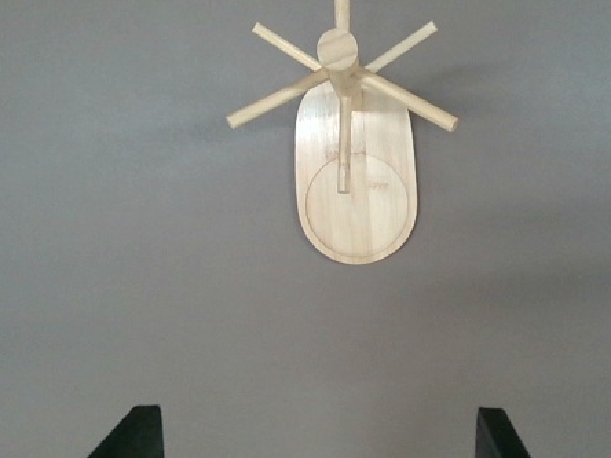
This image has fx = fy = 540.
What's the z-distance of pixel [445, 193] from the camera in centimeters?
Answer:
60.8
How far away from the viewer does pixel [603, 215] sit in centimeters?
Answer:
59.1
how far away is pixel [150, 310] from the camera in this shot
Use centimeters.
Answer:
66.7
